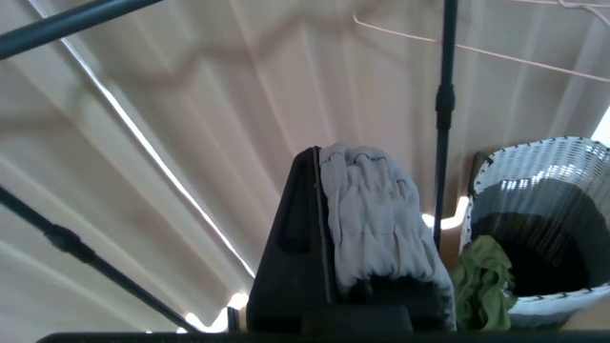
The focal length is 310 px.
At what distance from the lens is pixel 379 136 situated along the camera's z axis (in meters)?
0.901

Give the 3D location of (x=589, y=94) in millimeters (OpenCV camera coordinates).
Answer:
(950, -243, 1041)

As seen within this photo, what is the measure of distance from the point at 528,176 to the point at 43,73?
1252 millimetres

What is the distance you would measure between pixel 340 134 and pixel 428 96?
0.261 meters

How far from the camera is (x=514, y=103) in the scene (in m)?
0.960

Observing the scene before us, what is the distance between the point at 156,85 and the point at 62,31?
0.275 m

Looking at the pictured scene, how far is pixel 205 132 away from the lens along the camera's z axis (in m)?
0.740

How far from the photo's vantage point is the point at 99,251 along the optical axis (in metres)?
0.786

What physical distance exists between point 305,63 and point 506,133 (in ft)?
2.581

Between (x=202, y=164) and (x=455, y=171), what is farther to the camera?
(x=455, y=171)

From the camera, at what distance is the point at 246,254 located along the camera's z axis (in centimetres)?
104.2

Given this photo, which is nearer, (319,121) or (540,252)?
(319,121)

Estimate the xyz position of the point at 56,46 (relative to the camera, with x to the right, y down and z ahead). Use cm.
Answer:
(-39.0, -19.3, 49.6)

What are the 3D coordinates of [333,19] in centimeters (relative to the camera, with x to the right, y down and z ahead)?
(6.1, -30.5, 64.3)

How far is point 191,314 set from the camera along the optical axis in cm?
115.3

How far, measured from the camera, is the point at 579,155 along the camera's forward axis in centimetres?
89.1

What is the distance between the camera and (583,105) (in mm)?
1069

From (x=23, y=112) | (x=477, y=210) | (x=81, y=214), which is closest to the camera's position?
(x=23, y=112)

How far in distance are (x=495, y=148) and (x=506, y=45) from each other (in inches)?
15.35

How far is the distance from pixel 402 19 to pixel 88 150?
740 mm

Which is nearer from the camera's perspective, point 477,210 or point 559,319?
point 559,319

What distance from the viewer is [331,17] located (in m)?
0.639

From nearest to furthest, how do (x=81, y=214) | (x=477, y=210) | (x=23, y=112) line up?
(x=23, y=112) → (x=81, y=214) → (x=477, y=210)
